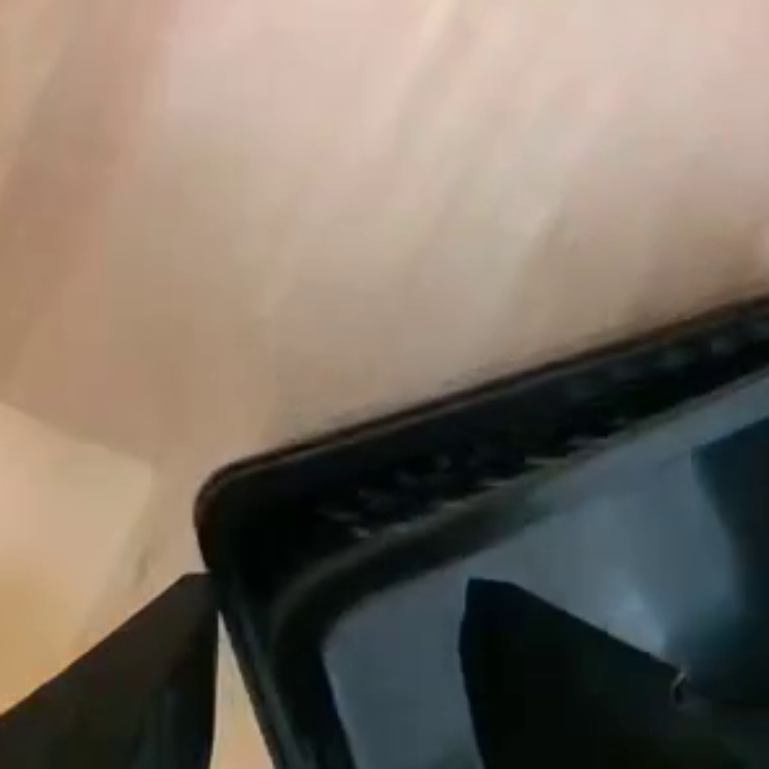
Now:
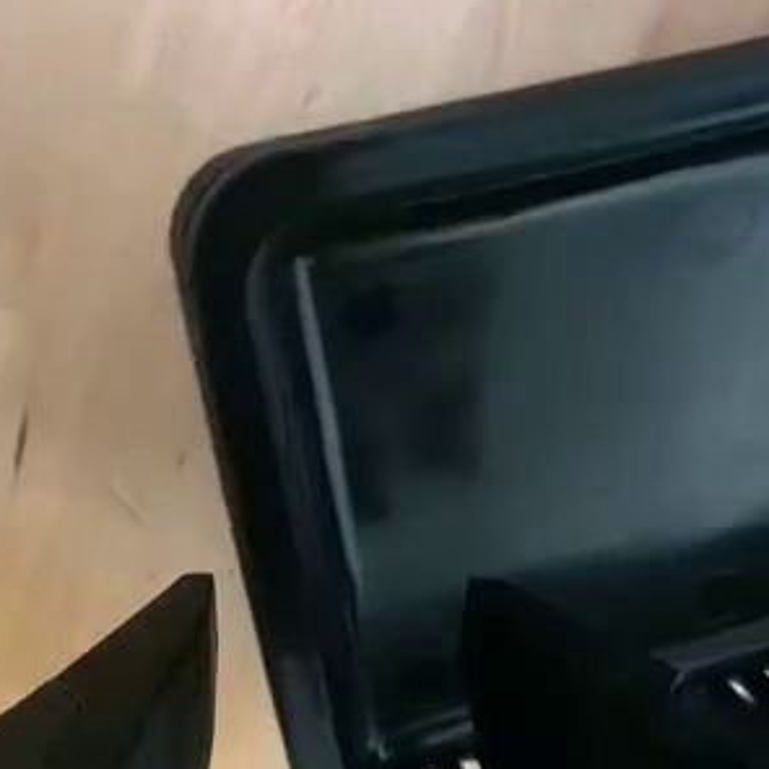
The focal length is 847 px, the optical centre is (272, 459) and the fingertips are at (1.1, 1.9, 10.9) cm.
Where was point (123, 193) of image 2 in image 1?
[242, 392]
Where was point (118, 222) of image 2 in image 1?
[235, 412]
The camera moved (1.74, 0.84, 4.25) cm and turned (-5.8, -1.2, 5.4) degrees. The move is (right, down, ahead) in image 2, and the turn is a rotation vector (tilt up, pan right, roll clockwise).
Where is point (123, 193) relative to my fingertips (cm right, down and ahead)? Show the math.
Same point in image 1: (242, 392)
Lens distortion: small
With the camera's turn undone = (242, 392) rotated by (5.8, 1.2, -5.4) degrees = (249, 307)
Parallax in x = 249 - 123 = 126 px
Pixels from centre = 249 - 272 = -23 px
Depth = (focal length * move right - pixels from centre * move ahead) / parallax = (847 * 1.74 - (-23) * 4.25) / 126 = (1473.78 - (-97.75)) / 126 = 1571.53 / 126 = 12.5 cm
Right of the camera = (x - centre x) * depth / focal length = (123 - 272) * 12.5 / 847 = -2.2 cm
Down from the camera = (y - centre y) * depth / focal length = (193 - 459) * 12.5 / 847 = -3.9 cm
Offset = (right, down, depth) - fingertips = (-2.2, -3.9, 12.5) - (1.1, 1.9, 10.9) = (-3.3, -5.8, 1.6) cm
Between the fingers? no
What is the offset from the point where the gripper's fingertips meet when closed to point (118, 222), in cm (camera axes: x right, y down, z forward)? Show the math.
Same point in image 1: (235, 412)
Lens distortion: small
With the camera's turn undone = (235, 412) rotated by (5.8, 1.2, -5.4) degrees = (244, 328)
Parallax in x = 244 - 118 = 126 px
Pixels from centre = 244 - 272 = -28 px
Depth = (focal length * move right - pixels from centre * move ahead) / parallax = (847 * 1.74 - (-28) * 4.25) / 126 = (1473.78 - (-119)) / 126 = 1592.78 / 126 = 12.6 cm
Right of the camera = (x - centre x) * depth / focal length = (118 - 272) * 12.6 / 847 = -2.3 cm
Down from the camera = (y - centre y) * depth / focal length = (222 - 459) * 12.6 / 847 = -3.5 cm
Offset = (right, down, depth) - fingertips = (-2.3, -3.5, 12.6) - (1.1, 1.9, 10.9) = (-3.4, -5.4, 1.7) cm
Between the fingers? no
